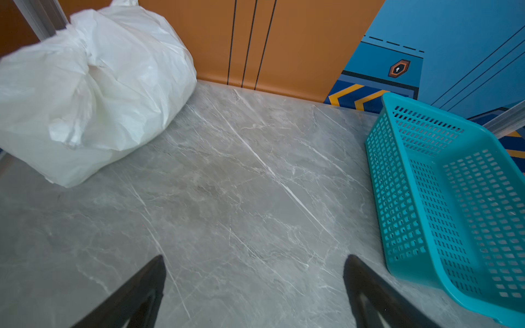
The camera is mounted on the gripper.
Tell me whether the jaws would still fall short of the white plastic bag at pixel (x=75, y=114) once pushed 6 cm along their axis. -> Yes
The white plastic bag at pixel (x=75, y=114) — how much sideways and how much up or down to line up, in centimetres? -> Left: 16.5 cm, up: 4.8 cm
